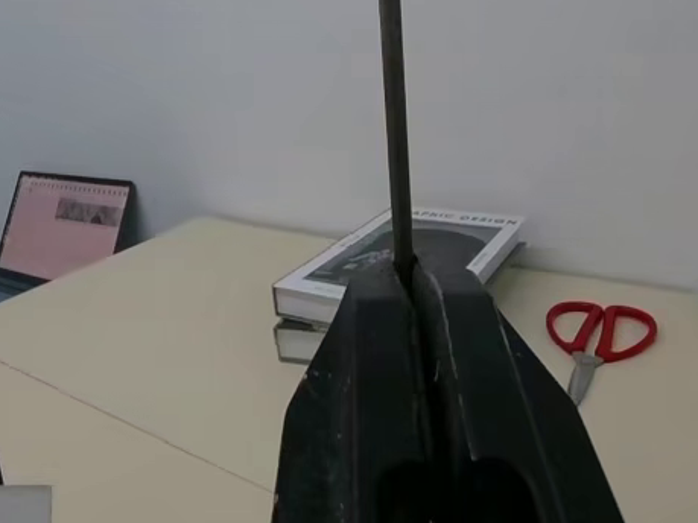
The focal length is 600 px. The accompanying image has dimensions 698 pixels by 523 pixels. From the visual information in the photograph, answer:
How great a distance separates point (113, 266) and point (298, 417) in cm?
77.8

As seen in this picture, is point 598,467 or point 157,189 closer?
point 598,467

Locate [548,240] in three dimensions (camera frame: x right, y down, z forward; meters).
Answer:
(0.212, -0.022, 0.640)

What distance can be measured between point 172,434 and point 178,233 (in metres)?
0.48

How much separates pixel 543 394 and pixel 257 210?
0.80 m

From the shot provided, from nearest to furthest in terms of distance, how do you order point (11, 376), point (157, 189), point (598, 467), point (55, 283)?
point (598, 467)
point (11, 376)
point (55, 283)
point (157, 189)

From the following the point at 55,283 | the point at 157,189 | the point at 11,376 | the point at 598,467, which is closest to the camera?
the point at 598,467

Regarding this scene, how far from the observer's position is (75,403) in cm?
50.8

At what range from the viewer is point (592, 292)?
600mm

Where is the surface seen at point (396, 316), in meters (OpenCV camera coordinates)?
(0.006, 0.007, 0.075)

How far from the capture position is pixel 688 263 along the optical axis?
1.903 ft

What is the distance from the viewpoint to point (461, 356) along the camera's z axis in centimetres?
6.8

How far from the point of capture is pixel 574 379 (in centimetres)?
46.9

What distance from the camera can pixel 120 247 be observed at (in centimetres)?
100.7

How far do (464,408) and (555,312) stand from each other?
1.753 feet

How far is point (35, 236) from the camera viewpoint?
1.10 meters

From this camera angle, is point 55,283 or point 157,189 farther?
point 157,189

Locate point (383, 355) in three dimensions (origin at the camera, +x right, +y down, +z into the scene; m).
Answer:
(0.004, 0.011, 0.069)

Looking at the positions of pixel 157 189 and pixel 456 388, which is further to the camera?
pixel 157 189

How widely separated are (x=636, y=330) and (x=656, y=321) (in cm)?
1.8

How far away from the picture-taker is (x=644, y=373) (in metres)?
0.47

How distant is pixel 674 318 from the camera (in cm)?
54.3

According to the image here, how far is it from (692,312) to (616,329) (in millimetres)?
78
